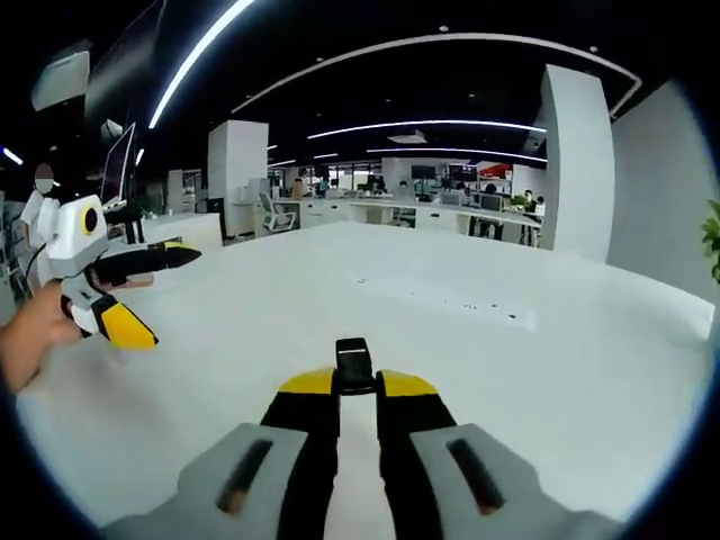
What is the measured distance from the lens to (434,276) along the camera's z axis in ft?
1.330

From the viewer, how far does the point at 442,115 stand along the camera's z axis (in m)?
3.709

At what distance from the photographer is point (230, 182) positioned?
398.2 cm

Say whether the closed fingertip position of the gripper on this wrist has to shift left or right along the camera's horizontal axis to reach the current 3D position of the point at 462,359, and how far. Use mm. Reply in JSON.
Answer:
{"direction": "right", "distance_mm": 86}

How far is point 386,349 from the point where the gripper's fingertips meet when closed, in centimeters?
9.3

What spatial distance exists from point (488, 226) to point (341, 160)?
3.514 meters

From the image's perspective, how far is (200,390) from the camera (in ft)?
0.474

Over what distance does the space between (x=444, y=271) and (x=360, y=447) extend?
0.363 metres

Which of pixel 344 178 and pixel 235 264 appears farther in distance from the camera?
pixel 344 178

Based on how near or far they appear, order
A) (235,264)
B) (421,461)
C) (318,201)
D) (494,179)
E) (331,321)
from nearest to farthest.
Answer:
(421,461), (331,321), (235,264), (318,201), (494,179)

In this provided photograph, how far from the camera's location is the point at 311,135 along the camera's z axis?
4.917 metres

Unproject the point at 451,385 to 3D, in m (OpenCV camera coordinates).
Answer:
(0.075, 0.095, 0.165)

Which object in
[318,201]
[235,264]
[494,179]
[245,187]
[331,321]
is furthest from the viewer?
[494,179]

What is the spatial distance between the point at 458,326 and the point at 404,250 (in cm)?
34.6

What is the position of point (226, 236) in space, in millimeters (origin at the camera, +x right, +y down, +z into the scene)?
(-2643, -633, 4207)

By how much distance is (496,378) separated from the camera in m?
0.164

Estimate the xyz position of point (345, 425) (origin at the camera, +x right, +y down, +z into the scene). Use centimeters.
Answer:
(-0.9, 10.5, 13.4)

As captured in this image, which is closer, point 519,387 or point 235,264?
point 519,387

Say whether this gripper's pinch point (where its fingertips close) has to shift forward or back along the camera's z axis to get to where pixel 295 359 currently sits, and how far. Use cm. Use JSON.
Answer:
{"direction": "forward", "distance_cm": 7.2}

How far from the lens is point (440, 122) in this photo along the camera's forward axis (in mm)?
3864

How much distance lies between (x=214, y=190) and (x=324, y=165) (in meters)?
2.539

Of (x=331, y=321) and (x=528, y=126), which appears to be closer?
(x=331, y=321)

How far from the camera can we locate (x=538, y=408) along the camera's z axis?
121 mm

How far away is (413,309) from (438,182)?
5011 millimetres

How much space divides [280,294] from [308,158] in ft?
18.195

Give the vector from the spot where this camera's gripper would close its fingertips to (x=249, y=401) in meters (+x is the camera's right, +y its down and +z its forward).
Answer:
(-0.094, 0.045, 0.018)

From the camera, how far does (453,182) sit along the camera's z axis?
173.70 inches
